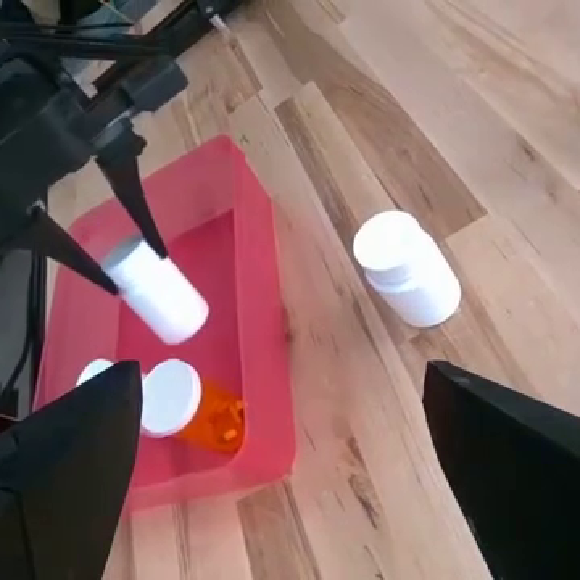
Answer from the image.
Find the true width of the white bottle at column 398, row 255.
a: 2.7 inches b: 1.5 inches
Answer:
b: 1.5 inches
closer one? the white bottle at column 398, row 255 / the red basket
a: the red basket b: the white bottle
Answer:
b: the white bottle
